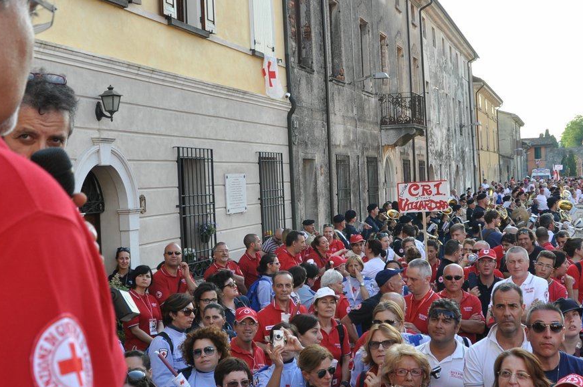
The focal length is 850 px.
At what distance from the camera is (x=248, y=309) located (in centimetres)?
860

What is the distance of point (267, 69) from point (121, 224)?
22.9 feet

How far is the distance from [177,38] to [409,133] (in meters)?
17.2

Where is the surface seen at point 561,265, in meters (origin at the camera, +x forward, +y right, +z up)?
(11.38, 3.67, -0.98)

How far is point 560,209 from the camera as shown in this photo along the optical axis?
2600 centimetres

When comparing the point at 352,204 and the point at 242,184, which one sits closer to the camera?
the point at 242,184

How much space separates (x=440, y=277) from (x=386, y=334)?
5186 millimetres

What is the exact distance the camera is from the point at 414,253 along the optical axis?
13.6m

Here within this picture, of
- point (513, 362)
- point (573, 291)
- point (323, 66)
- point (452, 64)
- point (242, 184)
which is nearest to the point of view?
point (513, 362)

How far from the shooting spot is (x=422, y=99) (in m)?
33.0

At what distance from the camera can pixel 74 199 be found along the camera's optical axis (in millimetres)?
1427

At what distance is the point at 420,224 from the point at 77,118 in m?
12.3

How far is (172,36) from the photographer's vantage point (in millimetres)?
14197

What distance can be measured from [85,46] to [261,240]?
7.18 m

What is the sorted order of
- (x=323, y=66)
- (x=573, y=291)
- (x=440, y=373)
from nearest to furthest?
(x=440, y=373), (x=573, y=291), (x=323, y=66)

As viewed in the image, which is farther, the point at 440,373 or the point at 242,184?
the point at 242,184

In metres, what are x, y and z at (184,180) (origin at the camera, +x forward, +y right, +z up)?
(14.74, -1.85, 0.22)

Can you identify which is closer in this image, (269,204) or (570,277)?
(570,277)

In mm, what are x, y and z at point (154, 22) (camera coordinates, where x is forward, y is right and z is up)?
(13561, -2182, 2739)

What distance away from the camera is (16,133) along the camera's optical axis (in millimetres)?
2500

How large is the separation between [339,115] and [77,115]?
13.8 meters

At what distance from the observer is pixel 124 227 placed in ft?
41.3

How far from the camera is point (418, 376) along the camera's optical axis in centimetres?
649
